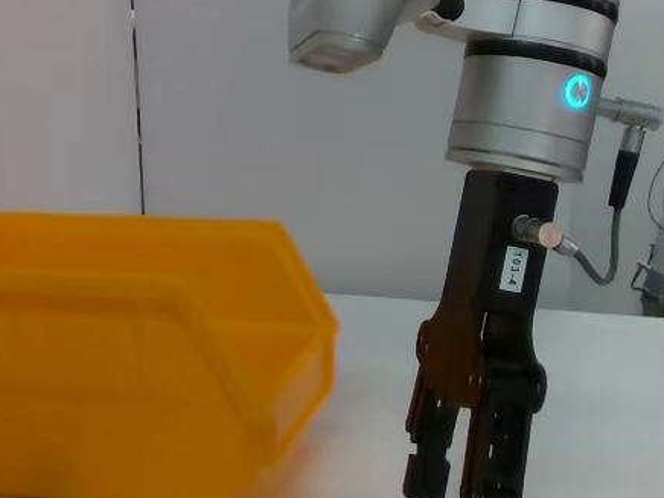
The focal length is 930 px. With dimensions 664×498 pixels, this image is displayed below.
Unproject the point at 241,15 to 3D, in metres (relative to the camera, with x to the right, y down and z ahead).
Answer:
(-0.082, -0.211, 0.835)

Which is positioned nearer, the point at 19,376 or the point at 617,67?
the point at 19,376

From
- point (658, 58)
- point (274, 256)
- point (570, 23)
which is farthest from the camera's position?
point (658, 58)

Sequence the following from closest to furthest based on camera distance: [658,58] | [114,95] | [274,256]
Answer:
1. [274,256]
2. [114,95]
3. [658,58]

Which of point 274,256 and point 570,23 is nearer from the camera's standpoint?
point 570,23

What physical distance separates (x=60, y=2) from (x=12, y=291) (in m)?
0.39

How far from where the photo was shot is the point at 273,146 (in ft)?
2.81

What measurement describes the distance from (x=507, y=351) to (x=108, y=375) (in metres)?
0.18

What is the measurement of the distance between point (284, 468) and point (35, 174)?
351 millimetres

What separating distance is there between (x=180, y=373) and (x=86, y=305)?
0.171ft

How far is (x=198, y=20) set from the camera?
845 millimetres

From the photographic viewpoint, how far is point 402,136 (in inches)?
32.36

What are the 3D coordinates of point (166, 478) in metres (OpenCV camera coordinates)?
(-0.077, 0.107, 0.436)

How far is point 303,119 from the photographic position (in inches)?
33.15

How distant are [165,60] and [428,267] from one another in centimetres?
31.1

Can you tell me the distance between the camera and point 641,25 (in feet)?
6.60

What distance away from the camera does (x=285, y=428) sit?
0.44 m

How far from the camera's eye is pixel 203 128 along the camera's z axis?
868mm

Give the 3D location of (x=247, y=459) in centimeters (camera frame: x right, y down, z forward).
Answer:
(-3.8, 9.4, 42.1)

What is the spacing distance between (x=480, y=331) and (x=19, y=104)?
1.510 ft

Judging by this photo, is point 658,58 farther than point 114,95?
Yes

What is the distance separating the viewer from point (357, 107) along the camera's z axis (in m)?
0.83

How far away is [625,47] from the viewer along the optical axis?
203.3 centimetres
